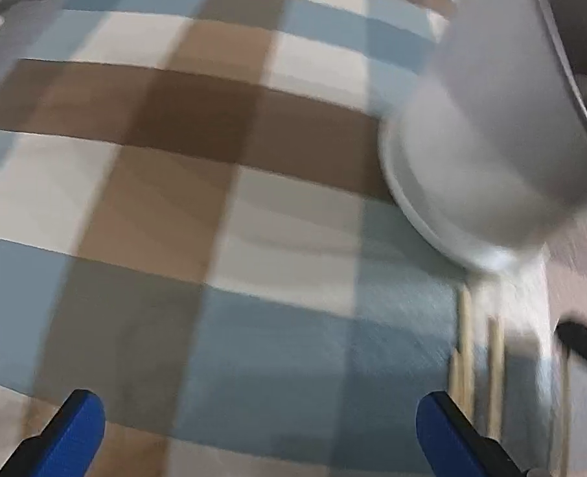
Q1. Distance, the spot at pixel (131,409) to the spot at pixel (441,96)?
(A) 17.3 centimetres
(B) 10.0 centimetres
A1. (A) 17.3 centimetres

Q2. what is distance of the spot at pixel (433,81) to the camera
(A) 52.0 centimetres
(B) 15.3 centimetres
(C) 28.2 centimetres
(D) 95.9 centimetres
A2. (B) 15.3 centimetres

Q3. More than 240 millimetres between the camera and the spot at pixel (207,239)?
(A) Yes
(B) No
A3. (B) No

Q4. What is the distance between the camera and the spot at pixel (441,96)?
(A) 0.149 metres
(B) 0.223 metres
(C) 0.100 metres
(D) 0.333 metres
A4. (A) 0.149 metres

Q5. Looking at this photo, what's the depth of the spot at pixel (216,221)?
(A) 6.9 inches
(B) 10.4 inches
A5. (A) 6.9 inches

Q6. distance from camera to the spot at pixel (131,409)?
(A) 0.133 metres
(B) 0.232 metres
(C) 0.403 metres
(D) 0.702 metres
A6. (A) 0.133 metres

